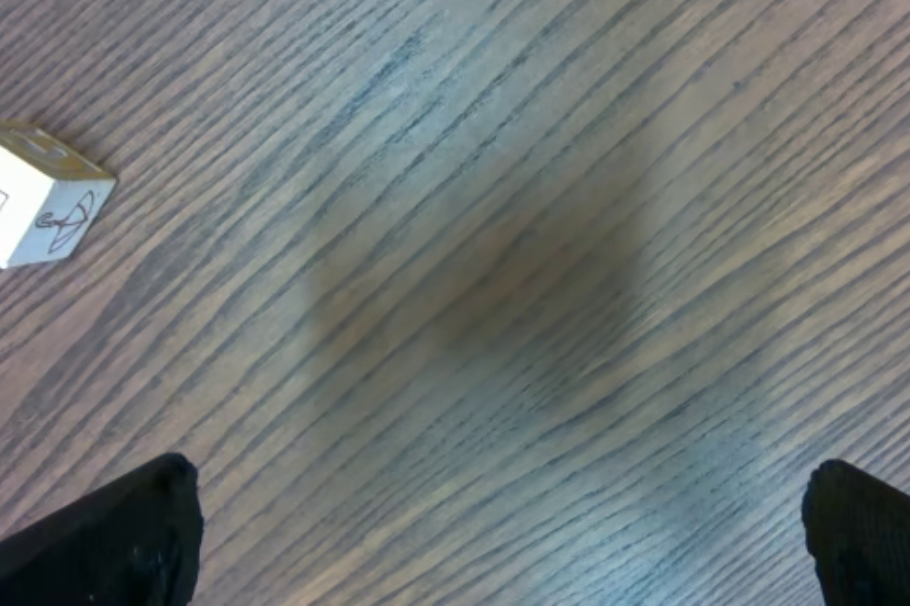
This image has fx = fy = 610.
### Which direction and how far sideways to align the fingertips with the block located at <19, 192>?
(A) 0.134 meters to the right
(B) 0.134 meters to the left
B

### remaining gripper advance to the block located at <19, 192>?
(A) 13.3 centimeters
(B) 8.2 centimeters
B

